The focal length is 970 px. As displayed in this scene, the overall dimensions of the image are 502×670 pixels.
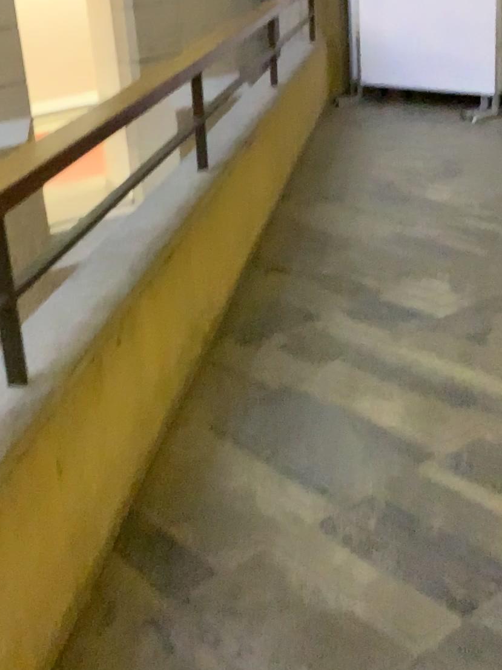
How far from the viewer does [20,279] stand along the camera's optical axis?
87.0 inches

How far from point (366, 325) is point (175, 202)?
796 mm

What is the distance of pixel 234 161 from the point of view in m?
3.91

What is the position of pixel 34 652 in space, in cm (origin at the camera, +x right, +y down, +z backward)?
(-41, 60, -186)

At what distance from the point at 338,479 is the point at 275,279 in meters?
1.51

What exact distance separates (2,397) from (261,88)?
300 cm

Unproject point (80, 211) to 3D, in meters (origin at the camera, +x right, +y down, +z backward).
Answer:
(-0.53, -0.38, -2.96)

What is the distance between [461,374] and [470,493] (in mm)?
661

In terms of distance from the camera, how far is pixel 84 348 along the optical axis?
220cm

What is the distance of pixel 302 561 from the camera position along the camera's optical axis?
2.24 m

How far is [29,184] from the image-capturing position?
1966 mm

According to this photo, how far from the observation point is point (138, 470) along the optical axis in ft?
8.42

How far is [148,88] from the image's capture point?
9.49 ft

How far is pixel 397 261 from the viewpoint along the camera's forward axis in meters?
4.03

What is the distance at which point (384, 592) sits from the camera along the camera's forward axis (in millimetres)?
2120

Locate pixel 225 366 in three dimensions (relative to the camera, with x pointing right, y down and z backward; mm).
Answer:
(-85, 101, -3206)
